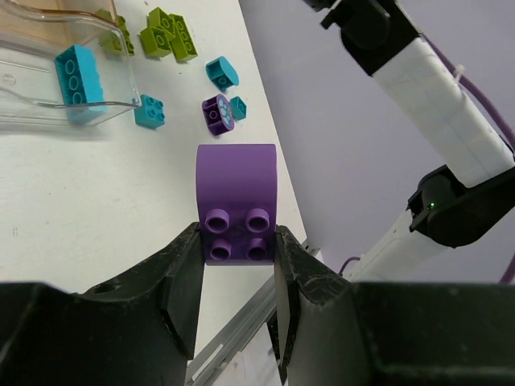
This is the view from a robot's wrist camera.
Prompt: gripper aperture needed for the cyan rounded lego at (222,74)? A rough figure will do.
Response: 5 centimeters

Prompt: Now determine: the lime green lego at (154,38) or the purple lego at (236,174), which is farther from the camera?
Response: the lime green lego

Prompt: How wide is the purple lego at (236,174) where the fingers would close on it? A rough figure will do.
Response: 3 centimeters

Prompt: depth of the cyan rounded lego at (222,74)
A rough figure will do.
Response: 56 centimeters

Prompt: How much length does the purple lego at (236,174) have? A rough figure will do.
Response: 5 centimeters

